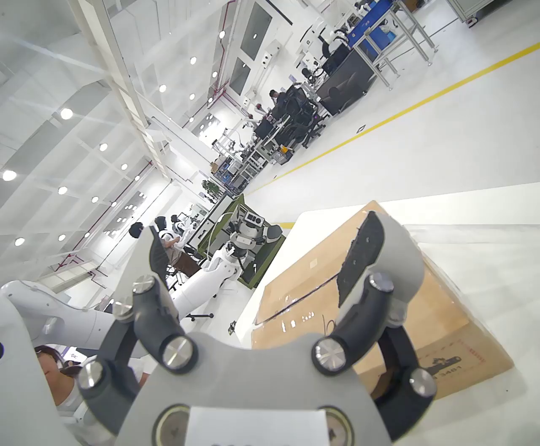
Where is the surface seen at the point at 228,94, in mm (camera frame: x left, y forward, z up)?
(1046, 5835, 3537)

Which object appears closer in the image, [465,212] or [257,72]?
[465,212]

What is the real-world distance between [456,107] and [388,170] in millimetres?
721

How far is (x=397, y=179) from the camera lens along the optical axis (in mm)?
1597

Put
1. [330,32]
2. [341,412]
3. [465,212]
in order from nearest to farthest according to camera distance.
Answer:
[341,412]
[465,212]
[330,32]

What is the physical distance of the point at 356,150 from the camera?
2.49 m

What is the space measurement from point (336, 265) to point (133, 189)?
6.88 meters

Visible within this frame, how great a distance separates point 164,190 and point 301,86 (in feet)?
15.27

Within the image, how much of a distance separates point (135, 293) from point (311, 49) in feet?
14.91

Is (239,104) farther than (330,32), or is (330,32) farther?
(239,104)

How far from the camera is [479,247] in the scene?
31.3cm

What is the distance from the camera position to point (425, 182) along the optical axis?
4.413ft

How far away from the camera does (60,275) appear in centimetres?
492.5

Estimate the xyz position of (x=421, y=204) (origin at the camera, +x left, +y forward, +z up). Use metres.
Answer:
(-0.380, 0.466, 0.026)

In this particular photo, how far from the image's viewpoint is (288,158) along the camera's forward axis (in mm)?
4579

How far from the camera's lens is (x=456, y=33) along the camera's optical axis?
2139mm

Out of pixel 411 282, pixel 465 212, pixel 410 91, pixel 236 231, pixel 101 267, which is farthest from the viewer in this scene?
pixel 101 267

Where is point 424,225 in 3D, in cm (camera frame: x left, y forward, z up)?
(-35.3, 42.2, -2.3)

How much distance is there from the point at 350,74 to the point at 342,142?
1.34 m

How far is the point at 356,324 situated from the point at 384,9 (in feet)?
10.46

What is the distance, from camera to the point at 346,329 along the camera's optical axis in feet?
0.20

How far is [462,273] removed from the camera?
0.31 meters

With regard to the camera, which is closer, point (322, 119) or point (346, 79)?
point (346, 79)
